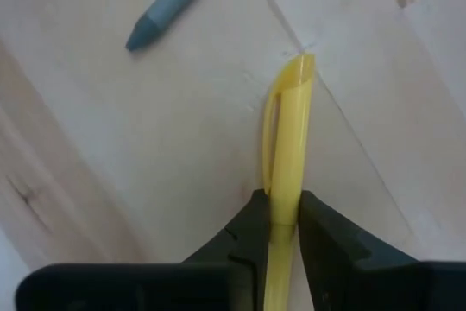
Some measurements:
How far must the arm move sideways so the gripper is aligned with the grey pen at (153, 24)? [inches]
Left 1.7 in

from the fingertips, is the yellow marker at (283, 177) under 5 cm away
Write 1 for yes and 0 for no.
1

